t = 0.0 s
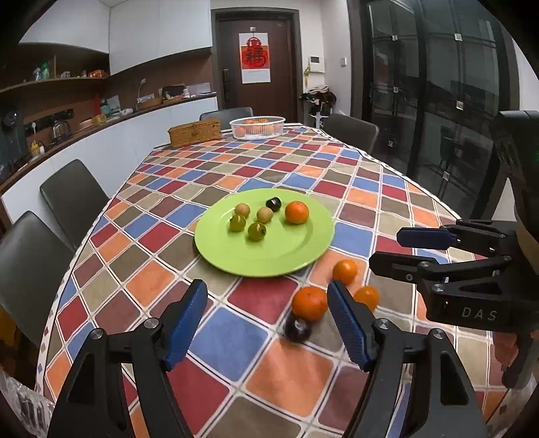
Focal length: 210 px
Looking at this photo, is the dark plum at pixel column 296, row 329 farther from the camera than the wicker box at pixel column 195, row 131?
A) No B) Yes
A) No
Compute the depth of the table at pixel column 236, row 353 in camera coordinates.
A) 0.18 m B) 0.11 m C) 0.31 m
A) 0.18 m
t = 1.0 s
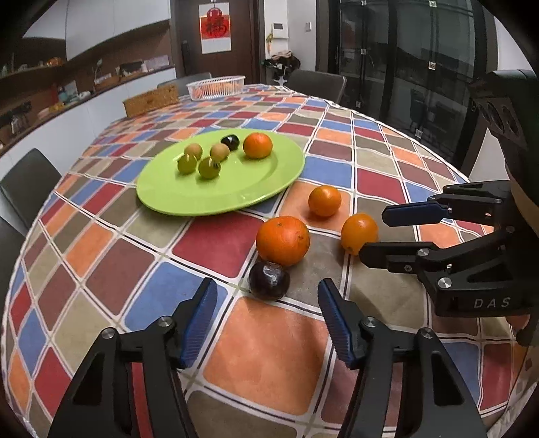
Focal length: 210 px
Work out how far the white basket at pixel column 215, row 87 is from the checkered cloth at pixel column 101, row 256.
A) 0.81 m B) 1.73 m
A) 0.81 m
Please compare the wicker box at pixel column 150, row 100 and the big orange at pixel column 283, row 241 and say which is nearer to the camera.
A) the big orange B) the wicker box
A) the big orange
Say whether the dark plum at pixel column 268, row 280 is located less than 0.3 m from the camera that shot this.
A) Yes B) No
A) Yes
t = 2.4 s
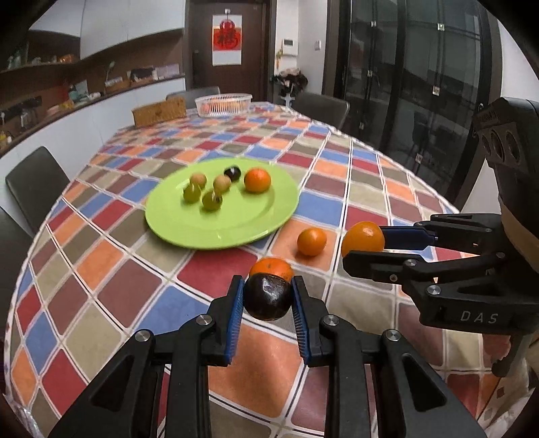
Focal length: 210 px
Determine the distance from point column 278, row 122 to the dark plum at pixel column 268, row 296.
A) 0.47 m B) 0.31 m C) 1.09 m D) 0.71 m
D) 0.71 m
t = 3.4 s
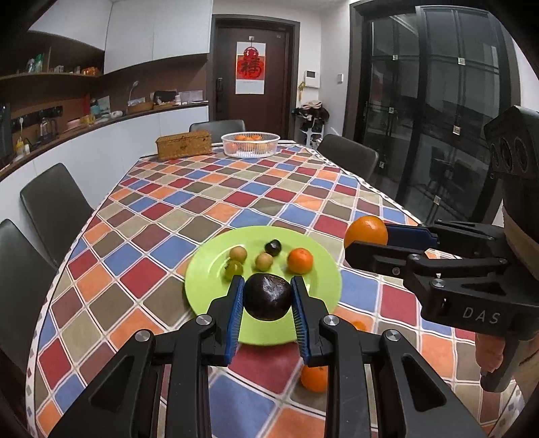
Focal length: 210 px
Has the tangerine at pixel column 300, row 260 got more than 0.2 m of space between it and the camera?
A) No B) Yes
B) Yes
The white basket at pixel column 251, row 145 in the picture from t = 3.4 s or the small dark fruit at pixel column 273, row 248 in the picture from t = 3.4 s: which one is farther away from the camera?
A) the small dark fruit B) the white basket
B) the white basket
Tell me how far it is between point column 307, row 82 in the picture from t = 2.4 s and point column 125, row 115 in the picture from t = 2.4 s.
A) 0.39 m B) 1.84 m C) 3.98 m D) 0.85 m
B) 1.84 m
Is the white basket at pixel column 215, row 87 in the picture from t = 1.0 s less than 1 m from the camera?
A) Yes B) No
A) Yes
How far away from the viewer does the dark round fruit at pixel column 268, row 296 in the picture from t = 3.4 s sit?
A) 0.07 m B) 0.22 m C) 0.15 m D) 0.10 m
D) 0.10 m
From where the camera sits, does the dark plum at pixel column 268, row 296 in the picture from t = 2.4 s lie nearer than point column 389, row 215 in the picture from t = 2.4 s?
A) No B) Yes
B) Yes
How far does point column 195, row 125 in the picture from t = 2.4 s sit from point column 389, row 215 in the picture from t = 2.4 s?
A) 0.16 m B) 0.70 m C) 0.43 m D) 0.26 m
B) 0.70 m
